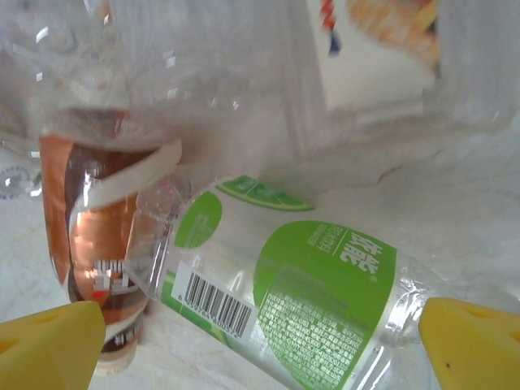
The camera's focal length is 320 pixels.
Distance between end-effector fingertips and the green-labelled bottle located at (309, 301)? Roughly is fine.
15 millimetres
